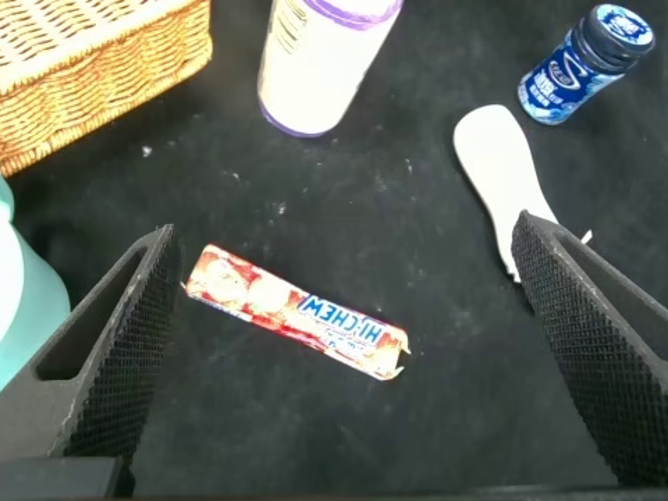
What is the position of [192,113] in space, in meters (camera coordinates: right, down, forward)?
(-0.092, -0.089, 0.288)

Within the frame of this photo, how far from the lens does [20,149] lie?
0.24 metres

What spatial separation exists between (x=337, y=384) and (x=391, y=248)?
9.4cm

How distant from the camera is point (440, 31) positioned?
1.225 ft

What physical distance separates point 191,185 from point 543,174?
0.867ft

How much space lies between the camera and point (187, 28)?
0.862ft

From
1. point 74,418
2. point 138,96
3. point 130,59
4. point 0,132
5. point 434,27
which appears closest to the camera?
point 74,418

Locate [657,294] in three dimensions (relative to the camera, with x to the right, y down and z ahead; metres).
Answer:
(0.243, 0.033, 0.349)

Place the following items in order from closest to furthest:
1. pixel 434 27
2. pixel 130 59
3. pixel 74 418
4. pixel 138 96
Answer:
pixel 74 418
pixel 130 59
pixel 138 96
pixel 434 27

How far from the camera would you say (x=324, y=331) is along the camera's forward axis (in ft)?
0.82

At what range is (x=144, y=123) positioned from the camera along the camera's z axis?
27.7cm

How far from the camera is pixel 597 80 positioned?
0.33 metres

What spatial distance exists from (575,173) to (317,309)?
0.25 meters

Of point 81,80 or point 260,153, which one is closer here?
point 81,80

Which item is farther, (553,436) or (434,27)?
(434,27)

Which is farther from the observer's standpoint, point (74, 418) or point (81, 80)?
point (81, 80)

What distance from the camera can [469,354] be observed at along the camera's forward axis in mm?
289

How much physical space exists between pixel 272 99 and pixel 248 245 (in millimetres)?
96

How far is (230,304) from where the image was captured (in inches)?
9.70

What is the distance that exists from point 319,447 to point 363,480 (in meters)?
0.03

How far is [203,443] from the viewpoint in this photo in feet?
0.75

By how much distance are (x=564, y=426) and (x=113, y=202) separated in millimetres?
309

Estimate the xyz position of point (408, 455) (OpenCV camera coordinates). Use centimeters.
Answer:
(4.2, 11.6, 25.7)
